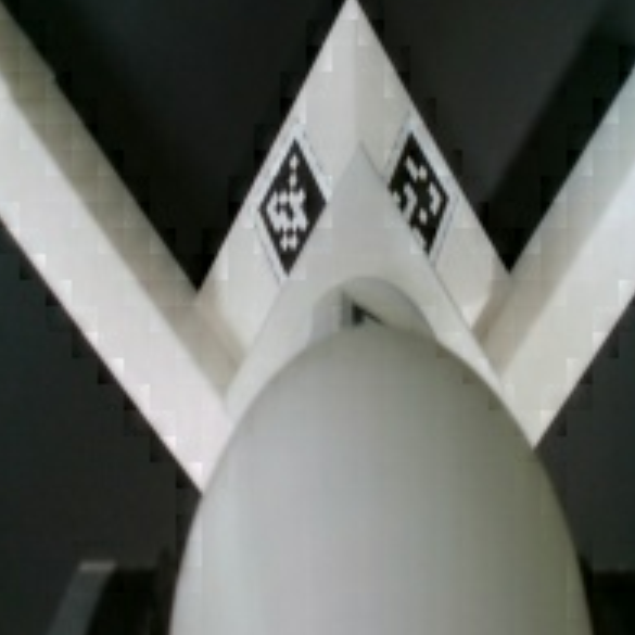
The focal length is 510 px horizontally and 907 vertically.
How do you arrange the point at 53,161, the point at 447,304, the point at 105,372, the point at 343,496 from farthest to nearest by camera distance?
the point at 105,372, the point at 53,161, the point at 447,304, the point at 343,496

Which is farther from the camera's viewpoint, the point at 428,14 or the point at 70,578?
the point at 70,578

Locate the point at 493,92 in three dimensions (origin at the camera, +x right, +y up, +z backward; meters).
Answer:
(0.064, 0.046, -0.186)

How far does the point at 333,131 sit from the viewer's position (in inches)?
6.75

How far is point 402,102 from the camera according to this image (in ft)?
0.576

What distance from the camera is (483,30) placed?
0.597ft

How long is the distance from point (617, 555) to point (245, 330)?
0.169 m

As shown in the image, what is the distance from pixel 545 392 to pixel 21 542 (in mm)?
210

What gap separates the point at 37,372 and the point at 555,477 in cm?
21.1

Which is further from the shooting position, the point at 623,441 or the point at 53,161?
the point at 623,441

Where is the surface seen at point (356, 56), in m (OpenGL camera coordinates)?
(0.013, 0.049, -0.171)

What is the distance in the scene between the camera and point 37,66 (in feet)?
0.592

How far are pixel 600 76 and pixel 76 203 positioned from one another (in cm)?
18.1

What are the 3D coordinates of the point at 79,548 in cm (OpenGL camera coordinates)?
(-9.9, -5.5, -22.0)

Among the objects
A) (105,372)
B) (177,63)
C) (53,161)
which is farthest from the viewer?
(105,372)

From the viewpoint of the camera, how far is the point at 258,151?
0.623 feet

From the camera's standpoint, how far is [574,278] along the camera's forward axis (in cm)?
16.7

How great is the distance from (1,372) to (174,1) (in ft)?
0.352

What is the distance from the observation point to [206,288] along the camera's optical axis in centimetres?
19.2

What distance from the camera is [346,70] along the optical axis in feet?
0.560

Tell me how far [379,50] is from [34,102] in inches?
4.40

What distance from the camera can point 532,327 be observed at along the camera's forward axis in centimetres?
17.0

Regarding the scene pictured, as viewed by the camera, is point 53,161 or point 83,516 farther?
point 83,516
